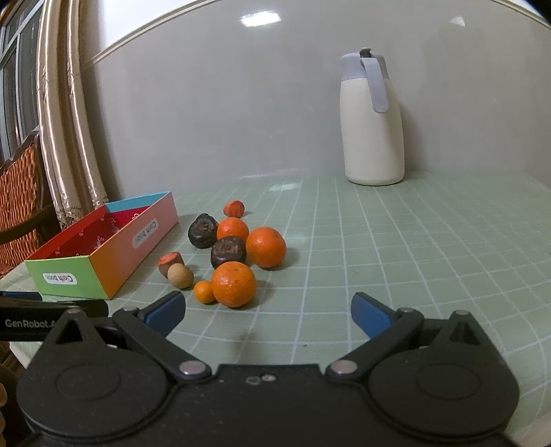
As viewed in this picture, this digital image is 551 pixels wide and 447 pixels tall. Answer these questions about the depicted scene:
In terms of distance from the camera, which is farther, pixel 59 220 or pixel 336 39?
pixel 59 220

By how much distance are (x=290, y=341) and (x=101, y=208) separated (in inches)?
18.02

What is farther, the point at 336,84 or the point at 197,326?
the point at 336,84

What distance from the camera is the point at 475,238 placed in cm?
23.7

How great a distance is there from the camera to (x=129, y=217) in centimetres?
45.6

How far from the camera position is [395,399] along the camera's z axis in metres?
0.04

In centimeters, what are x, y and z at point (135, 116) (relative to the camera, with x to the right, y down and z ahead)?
(-41.4, -36.1, 65.3)

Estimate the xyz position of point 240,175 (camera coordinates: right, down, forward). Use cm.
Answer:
(-7.5, -15.2, 65.9)

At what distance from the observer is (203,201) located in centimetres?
55.2

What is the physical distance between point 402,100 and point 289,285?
1.720 ft

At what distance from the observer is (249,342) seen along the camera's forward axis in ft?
0.57

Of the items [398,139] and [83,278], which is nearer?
[83,278]

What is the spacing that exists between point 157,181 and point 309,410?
796 millimetres

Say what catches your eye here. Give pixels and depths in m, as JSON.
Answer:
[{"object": "white jug", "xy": [374, 127], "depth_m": 0.411}]

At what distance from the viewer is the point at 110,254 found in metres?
0.26

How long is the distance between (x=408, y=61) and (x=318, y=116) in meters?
0.28

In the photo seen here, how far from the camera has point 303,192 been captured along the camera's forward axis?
49.7cm

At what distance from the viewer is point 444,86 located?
43.0 cm
